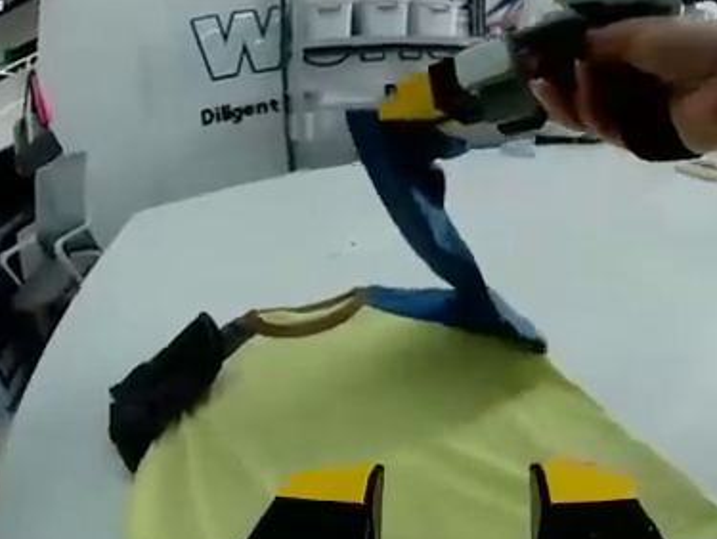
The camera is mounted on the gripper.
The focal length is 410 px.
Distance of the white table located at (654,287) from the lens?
Approximately 15 inches.
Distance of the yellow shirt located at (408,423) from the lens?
Approximately 11 inches.
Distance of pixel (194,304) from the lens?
Approximately 19 inches.
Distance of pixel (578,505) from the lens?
Approximately 3 inches.
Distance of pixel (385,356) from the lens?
Approximately 14 inches.
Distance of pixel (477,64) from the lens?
Approximately 7 inches.
